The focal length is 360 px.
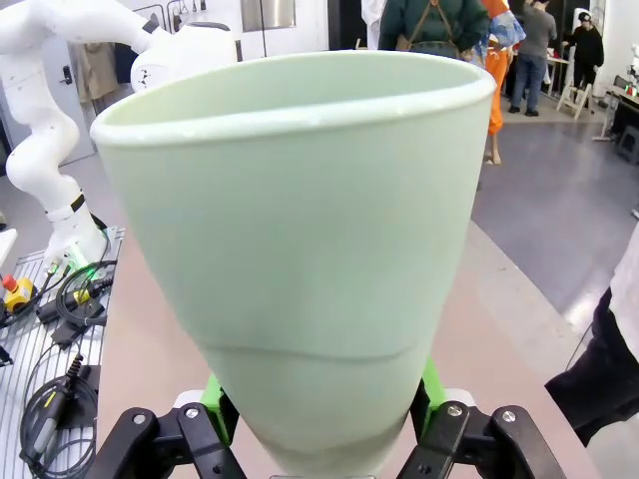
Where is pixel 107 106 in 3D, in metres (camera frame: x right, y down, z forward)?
(-2.373, -1.615, 3.289)

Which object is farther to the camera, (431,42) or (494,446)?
(431,42)

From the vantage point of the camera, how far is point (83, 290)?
29.17 inches

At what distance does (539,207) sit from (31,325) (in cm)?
279.0

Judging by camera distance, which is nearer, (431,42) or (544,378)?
(544,378)

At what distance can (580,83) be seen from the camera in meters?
3.784

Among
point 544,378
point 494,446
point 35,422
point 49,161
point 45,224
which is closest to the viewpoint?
point 494,446

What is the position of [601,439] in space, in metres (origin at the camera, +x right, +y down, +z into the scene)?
(1.121, 0.751, 0.979)

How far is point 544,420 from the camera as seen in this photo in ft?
1.195

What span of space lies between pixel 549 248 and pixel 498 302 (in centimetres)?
64.7

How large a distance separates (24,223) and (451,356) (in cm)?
341.8

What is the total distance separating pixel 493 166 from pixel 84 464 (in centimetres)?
306.3

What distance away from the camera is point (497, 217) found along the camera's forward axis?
2.140 m

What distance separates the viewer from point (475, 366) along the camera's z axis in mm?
441

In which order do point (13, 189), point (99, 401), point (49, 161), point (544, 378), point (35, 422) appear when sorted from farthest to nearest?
point (13, 189) > point (544, 378) > point (49, 161) > point (35, 422) > point (99, 401)

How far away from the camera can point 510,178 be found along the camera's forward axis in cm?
252.1

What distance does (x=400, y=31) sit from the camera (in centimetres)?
158.3

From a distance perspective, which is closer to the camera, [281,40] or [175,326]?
[175,326]

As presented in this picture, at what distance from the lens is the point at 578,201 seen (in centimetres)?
228.3

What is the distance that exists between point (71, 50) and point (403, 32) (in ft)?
10.622

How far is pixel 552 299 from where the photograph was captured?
5.228 feet

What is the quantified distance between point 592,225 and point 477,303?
2.289m

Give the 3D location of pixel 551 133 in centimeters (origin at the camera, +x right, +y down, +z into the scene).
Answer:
(260.0, -133.9, 334.4)
